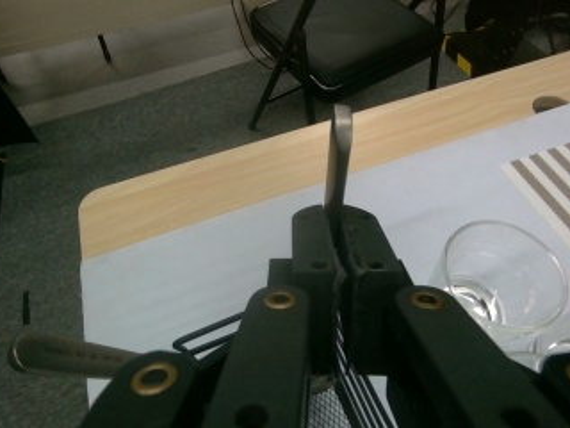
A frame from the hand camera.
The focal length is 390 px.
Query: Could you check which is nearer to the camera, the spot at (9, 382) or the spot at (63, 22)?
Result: the spot at (9, 382)
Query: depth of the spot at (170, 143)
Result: about 1.314 m
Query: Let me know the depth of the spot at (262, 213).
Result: about 0.365 m
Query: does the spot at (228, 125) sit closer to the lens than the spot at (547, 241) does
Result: nope
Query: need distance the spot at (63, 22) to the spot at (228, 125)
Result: about 0.594 m
